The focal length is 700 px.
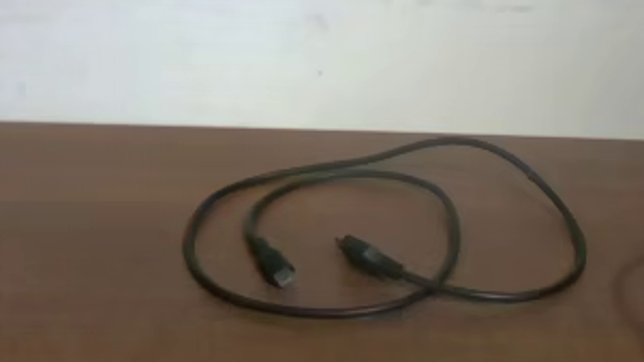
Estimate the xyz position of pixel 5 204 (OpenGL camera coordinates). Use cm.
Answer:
(-22.4, -1.8, -53.7)

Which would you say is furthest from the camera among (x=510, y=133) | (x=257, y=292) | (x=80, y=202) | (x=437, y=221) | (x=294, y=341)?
(x=510, y=133)

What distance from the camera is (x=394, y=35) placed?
58.9 cm

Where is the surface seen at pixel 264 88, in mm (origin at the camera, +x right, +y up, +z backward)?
(-48, 80, -629)

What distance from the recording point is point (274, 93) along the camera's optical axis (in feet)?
2.067

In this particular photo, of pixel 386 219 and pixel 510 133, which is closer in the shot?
pixel 386 219

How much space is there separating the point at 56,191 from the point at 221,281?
0.189 m

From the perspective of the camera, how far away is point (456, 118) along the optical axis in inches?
24.17

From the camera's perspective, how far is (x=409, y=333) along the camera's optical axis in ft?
1.244

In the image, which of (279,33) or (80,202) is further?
(279,33)

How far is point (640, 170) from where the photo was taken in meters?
0.543

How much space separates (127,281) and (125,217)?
0.083 m

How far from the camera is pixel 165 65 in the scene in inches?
24.92

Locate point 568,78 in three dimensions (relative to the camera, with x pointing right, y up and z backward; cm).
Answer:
(21.2, 8.9, -58.1)

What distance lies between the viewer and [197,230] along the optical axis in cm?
49.2

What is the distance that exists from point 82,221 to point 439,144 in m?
0.288

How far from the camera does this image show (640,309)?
382mm

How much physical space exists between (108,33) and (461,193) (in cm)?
33.0

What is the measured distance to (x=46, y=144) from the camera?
63.6 cm

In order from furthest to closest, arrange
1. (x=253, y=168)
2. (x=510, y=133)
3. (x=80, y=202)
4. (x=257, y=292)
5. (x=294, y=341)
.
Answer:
(x=510, y=133) > (x=253, y=168) > (x=80, y=202) > (x=257, y=292) > (x=294, y=341)

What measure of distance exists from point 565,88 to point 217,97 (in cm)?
30.6

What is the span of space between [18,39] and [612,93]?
1.684ft

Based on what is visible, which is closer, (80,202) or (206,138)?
(80,202)
